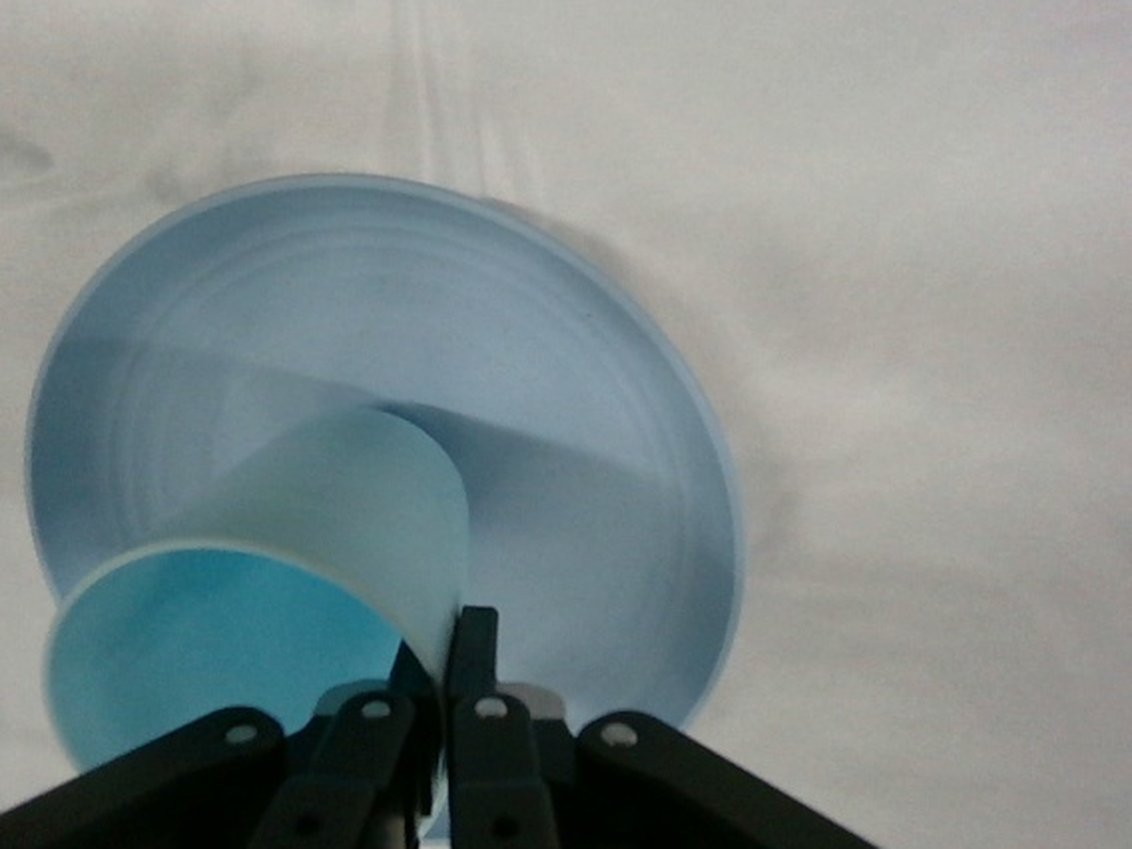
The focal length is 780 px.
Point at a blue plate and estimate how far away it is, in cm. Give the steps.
Location: (283, 301)
Opposite edges: (54, 344), (737, 514)
Size in pixels = sqrt((737 - 54)^2 + (514 - 344)^2) = 704 px
True size ≈ 18.4 cm
Distance = focal length * true size / size in pixels = 780 * 18.4 / 704 = 20.4 cm
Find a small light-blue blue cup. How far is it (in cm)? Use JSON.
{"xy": [319, 559], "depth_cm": 12.8}
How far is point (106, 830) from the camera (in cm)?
9.1
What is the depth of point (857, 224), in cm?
18.3
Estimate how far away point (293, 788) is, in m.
0.092
